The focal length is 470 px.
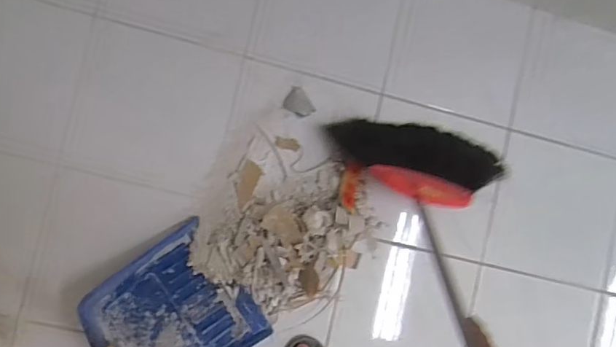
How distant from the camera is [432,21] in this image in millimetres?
1115

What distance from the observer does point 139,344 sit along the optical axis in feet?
2.808

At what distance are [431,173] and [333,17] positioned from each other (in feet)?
1.298

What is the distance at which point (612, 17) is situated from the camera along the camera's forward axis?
122.3cm

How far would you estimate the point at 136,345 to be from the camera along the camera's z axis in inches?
33.65

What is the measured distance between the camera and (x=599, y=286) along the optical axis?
1.132 m

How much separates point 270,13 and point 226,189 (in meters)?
0.390

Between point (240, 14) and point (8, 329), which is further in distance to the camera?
point (240, 14)

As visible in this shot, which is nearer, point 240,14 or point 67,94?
point 67,94

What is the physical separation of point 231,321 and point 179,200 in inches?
10.45

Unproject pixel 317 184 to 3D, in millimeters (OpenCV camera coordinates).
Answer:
(17, 24, 976)

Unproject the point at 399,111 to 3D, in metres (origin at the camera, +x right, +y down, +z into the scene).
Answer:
(0.199, -0.135, 1.063)

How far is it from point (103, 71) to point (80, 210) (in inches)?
11.14

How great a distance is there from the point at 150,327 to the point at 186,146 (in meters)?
0.369

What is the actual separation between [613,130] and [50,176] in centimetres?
130.4

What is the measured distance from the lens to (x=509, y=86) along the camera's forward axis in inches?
44.80

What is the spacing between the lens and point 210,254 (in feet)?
2.969

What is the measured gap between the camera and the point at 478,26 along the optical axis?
3.743 feet

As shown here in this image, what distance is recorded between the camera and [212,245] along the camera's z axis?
2.978 ft

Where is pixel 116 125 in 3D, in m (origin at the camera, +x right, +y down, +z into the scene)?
(-0.390, -0.097, 0.926)
